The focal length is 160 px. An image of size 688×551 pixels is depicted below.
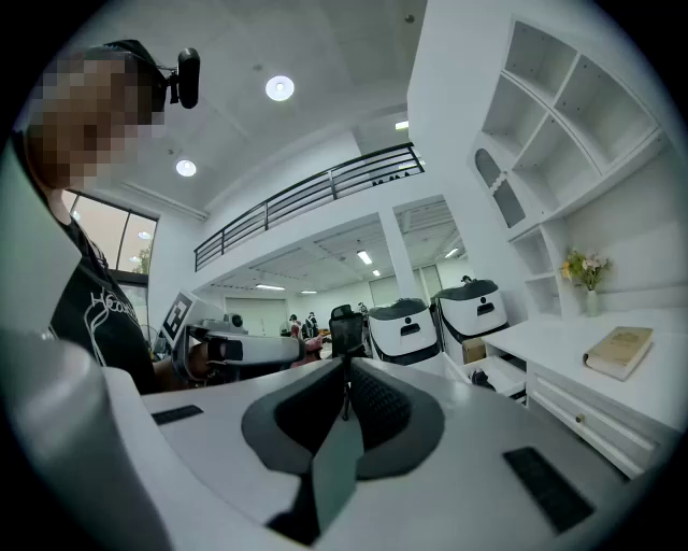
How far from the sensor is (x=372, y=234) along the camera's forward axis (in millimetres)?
3386

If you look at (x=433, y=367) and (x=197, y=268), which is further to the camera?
(x=197, y=268)

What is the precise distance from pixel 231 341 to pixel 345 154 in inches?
150.05

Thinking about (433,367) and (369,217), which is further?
(369,217)

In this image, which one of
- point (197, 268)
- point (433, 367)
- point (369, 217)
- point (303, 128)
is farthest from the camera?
point (197, 268)

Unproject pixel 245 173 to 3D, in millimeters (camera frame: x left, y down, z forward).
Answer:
(2639, -2711, 3441)

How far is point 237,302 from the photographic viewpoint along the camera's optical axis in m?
4.76

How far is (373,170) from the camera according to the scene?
257.7cm

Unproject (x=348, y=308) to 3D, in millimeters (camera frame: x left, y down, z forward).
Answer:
(-35, 409, 2085)

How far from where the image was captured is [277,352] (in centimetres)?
14.7

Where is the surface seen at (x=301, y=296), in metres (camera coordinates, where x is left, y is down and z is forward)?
(1.631, 0.716, 5.790)

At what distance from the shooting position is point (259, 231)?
3.13 meters

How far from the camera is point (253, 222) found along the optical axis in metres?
3.22

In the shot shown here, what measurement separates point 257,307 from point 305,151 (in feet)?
16.66

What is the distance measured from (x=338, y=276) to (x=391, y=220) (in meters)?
3.30

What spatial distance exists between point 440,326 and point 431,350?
37.4cm

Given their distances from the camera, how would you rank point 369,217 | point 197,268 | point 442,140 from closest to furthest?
1. point 442,140
2. point 369,217
3. point 197,268

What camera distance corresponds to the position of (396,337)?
1.24m

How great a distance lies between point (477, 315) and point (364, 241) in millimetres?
2837

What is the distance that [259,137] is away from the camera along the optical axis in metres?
2.71

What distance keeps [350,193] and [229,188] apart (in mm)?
3662

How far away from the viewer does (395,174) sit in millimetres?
2474

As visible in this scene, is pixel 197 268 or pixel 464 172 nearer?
pixel 464 172
